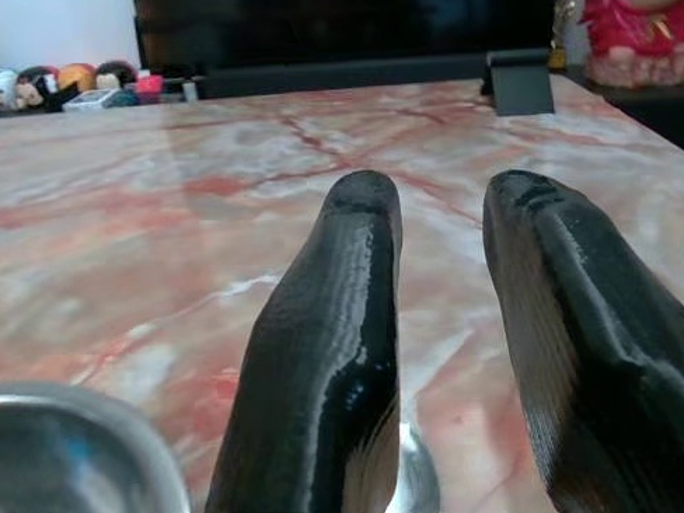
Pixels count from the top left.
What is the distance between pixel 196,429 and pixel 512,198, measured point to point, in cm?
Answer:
about 19.9 centimeters
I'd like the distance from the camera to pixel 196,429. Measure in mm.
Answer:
about 244 millimeters
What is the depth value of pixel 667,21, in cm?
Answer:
about 128.3 centimeters
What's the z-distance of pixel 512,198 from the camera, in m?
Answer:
about 0.085 meters
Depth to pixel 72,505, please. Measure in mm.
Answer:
about 181 millimeters
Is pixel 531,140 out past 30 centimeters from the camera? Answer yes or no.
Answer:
yes
